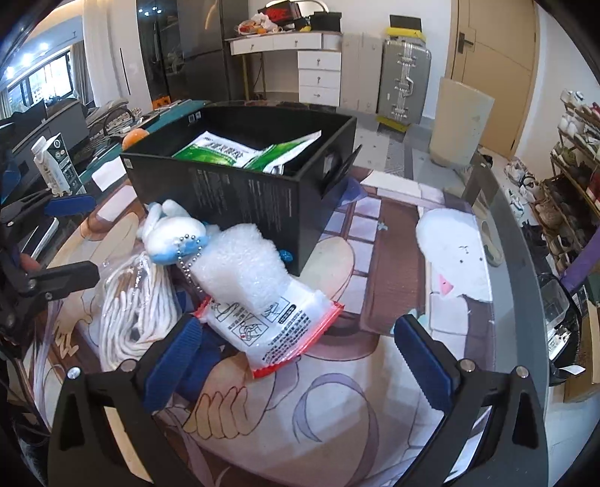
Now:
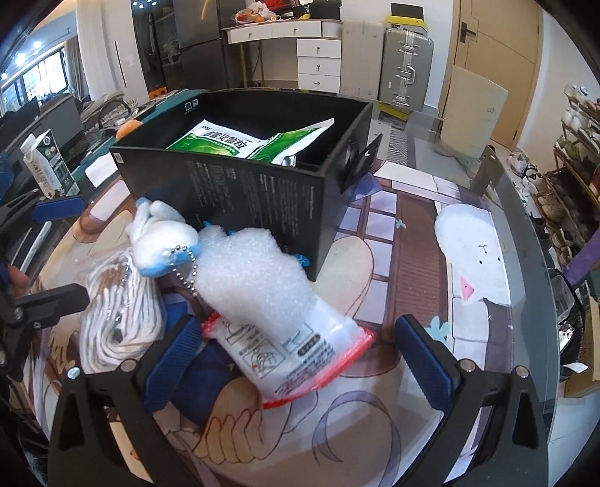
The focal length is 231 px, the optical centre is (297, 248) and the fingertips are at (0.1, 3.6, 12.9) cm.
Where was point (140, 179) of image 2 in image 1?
[147, 184]
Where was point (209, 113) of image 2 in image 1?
[210, 125]
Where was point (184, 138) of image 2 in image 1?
[187, 148]
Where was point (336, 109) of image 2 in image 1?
[323, 123]
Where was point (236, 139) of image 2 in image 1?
[233, 149]
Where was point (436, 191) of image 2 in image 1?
[420, 197]
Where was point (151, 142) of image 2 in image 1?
[158, 151]
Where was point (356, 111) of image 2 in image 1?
[339, 124]
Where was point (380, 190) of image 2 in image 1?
[365, 196]
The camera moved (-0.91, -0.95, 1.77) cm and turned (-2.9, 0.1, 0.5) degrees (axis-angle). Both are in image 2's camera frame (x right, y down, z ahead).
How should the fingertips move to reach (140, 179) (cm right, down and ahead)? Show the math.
Match in image 1: (147, 184)
Lens distortion: too large to triangulate
Estimated depth ~ 13.5 cm
Right of the camera ~ -11.6 cm
Down from the camera ~ -5.1 cm
From the fingertips = (right, down, depth) - fingertips = (-11.6, -5.1, 13.5) - (0.1, 3.6, 12.9) = (-11.7, -8.7, 0.6) cm
Would closing now pinch that exact spot? no
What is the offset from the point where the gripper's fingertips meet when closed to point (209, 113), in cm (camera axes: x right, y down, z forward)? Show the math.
Match in image 1: (210, 125)
Lens distortion: too large to triangulate
Estimated depth ~ 20.1 cm
Right of the camera ~ -9.4 cm
Down from the camera ~ -14.4 cm
From the fingertips = (right, down, depth) - fingertips = (-9.4, -14.4, 20.1) - (0.1, 3.6, 12.9) = (-9.5, -18.0, 7.2) cm
Would closing now pinch that exact spot? no
